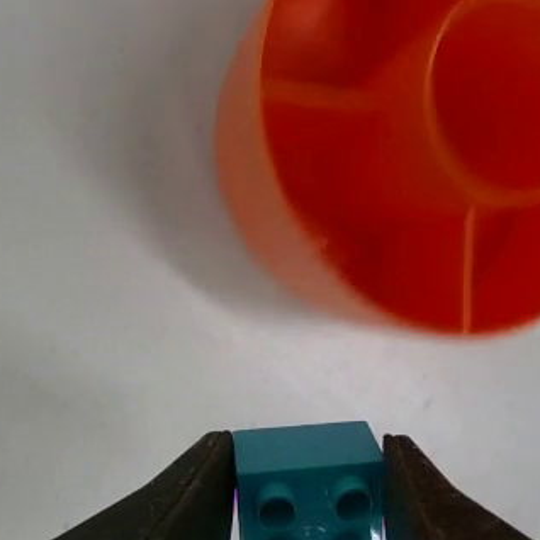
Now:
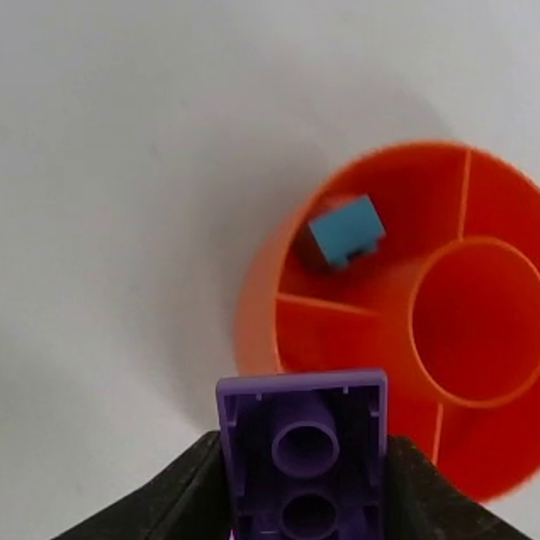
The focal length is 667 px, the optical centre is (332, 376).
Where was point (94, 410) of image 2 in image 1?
[60, 257]
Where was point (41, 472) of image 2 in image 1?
[8, 333]
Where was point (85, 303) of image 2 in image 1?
[34, 130]
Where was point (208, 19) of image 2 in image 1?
out of view
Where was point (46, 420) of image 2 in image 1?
[6, 271]
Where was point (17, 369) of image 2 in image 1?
out of view
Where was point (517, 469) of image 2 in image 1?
out of view
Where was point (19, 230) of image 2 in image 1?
out of view
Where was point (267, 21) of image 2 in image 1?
out of view
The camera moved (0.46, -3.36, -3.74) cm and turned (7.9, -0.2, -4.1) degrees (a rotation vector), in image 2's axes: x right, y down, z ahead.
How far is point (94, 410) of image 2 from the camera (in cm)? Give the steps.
Same point in image 1: (60, 257)
Lens distortion: small
Without the rotation = (60, 257) rotated by (-7.9, 0.2, 4.1) degrees = (73, 332)
Parallax in y = 332 - 410 = -78 px
Pixels from centre = 332 - 376 = -44 px
Depth = (focal length * move down - pixels from centre * move ahead) / parallax = (667 * (-3.36) - (-44) * (-3.74)) / (-78) = (-2241.12 - 164.56) / (-78) = -2405.68 / (-78) = 30.8 cm
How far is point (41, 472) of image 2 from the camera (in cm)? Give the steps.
Same point in image 1: (8, 333)
Lens distortion: small
Without the rotation = (8, 333) rotated by (-7.9, 0.2, 4.1) degrees = (12, 402)
Parallax in y = 402 - 472 = -70 px
Pixels from centre = 402 - 376 = 26 px
Depth = (focal length * move down - pixels from centre * move ahead) / parallax = (667 * (-3.36) - 26 * (-3.74)) / (-70) = (-2241.12 - (-97.24)) / (-70) = -2143.88 / (-70) = 30.6 cm
